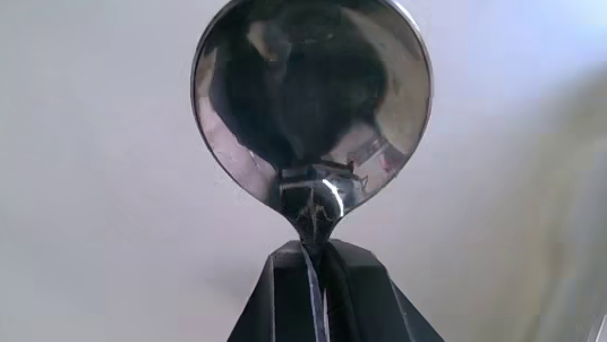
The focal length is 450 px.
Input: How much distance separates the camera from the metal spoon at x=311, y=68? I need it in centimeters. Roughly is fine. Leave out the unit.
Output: 9
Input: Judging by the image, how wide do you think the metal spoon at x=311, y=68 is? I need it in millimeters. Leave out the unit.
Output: 50
